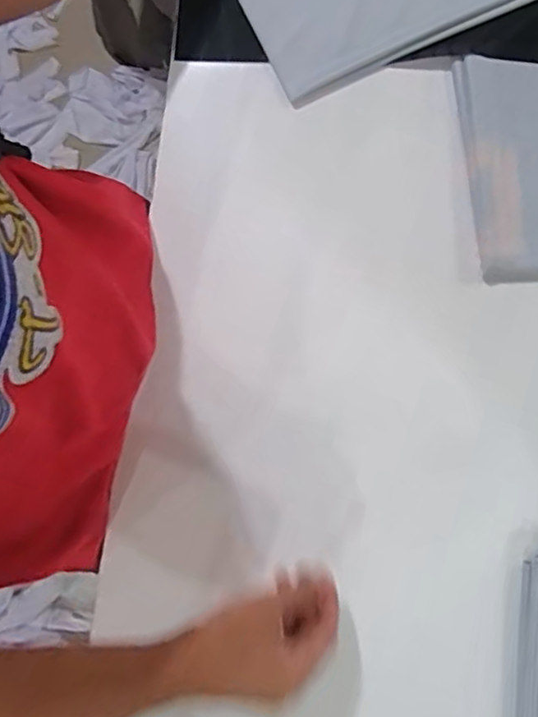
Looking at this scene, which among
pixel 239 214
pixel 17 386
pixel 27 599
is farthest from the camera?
pixel 239 214

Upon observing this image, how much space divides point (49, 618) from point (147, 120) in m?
1.15

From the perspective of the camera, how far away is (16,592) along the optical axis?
1.936 ft

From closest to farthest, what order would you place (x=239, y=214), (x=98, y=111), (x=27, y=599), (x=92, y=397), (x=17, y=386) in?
(x=17, y=386) → (x=92, y=397) → (x=27, y=599) → (x=239, y=214) → (x=98, y=111)

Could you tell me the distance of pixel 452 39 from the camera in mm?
596

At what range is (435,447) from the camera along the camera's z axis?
2.147ft

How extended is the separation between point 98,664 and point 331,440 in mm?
271

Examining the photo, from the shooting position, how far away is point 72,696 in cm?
48.5

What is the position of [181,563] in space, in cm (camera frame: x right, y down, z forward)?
(-7.2, 17.6, 65.8)

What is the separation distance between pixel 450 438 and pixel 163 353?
0.32 metres

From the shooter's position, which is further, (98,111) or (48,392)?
(98,111)

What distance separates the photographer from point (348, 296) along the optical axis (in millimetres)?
664

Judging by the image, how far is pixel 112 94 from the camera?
4.727ft

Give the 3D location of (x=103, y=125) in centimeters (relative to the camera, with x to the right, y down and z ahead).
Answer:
(-40.5, -57.9, 143.6)

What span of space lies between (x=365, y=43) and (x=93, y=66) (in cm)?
106.8

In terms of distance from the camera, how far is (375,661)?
654 millimetres

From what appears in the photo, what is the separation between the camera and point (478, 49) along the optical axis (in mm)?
594

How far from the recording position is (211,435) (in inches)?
26.18

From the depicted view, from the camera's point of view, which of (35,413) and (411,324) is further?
(411,324)

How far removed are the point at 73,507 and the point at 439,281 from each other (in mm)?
393

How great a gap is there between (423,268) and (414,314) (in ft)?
0.17

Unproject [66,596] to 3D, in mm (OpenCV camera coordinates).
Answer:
(-162, 186, 630)

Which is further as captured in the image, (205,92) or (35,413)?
(205,92)
